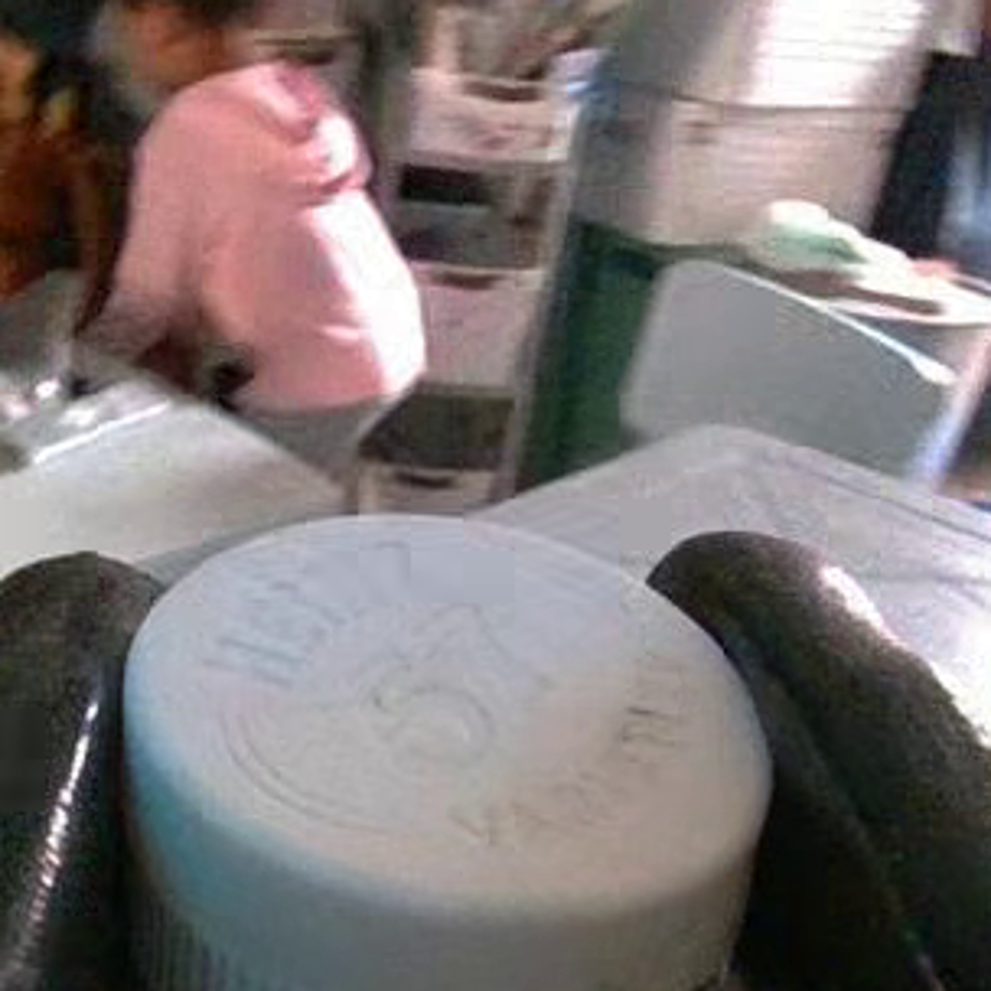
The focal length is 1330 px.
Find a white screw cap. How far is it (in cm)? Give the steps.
Position in the image: (454, 770)
Endpoints: (135, 832), (757, 832)
Size in the image = 757 − 135 = 622 px
Real size ≈ 3.3 cm
Distance = focal length × real size / size in the image = 1330 × 3.3 / 622 = 7.1 cm
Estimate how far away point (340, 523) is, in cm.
9.4
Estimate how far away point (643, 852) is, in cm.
6.6
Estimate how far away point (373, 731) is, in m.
0.072
